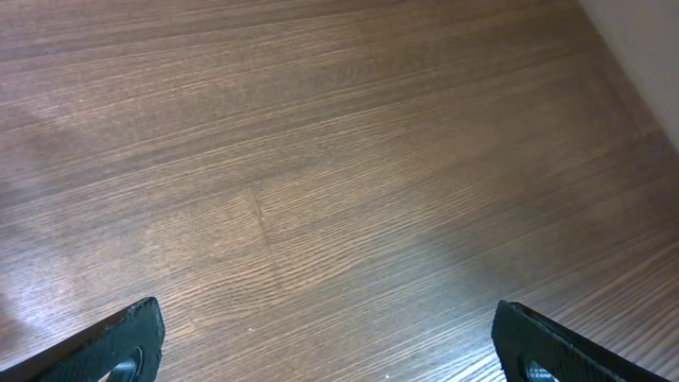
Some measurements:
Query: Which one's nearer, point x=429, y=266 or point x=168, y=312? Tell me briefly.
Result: Point x=168, y=312, I think.
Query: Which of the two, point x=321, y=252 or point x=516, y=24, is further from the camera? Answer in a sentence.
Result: I'd go with point x=516, y=24.
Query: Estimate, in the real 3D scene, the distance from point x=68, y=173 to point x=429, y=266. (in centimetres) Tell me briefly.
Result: Approximately 32.5 cm.
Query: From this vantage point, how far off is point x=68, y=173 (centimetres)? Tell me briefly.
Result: Roughly 28.6 cm from the viewpoint.
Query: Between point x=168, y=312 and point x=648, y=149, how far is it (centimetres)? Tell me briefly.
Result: 55.1 cm or so.
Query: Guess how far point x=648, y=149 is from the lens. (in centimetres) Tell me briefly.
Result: 41.3 cm or so.
